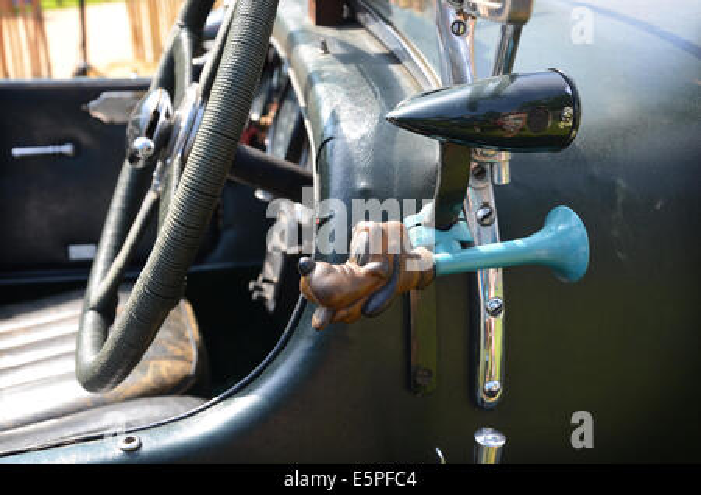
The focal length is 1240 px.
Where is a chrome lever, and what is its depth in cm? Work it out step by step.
Pixel: (44, 151)
Opposite edges: (13, 153), (73, 148)
Size in pixels = sqrt((73 - 13)^2 + (153 - 148)^2) = 60 px
True size ≈ 9.0 cm
Distance = focal length * true size / size in pixels = 1240 * 9.0 / 60 = 186.0 cm
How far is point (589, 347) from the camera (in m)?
1.130
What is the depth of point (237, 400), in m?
1.116
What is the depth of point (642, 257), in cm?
112.8
